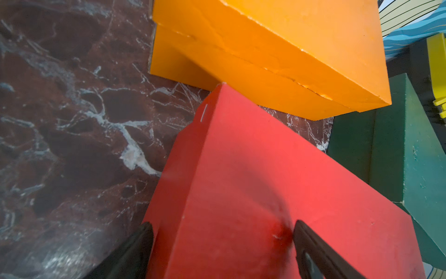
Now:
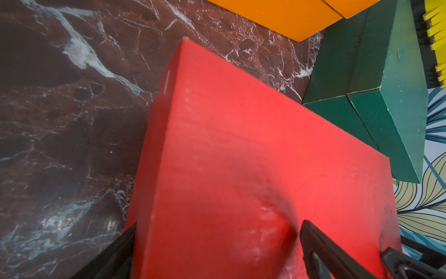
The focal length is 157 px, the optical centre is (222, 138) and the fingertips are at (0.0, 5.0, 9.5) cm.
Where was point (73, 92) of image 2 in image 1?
[121, 191]
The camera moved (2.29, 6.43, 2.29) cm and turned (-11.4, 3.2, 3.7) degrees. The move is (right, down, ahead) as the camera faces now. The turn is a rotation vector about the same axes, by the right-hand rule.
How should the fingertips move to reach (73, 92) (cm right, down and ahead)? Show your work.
In image 1: (121, 191)
Lens distortion: small, but non-square pixels can throw off triangulation
Depth ≈ 14.0 cm
Right of the camera ≈ -13.4 cm
Down from the camera ≈ -3.9 cm
Offset = (right, down, depth) - fingertips = (-13.4, -3.9, 14.0) - (0.0, 5.0, 9.5) = (-13.4, -8.9, 4.5) cm
Between the fingers? no
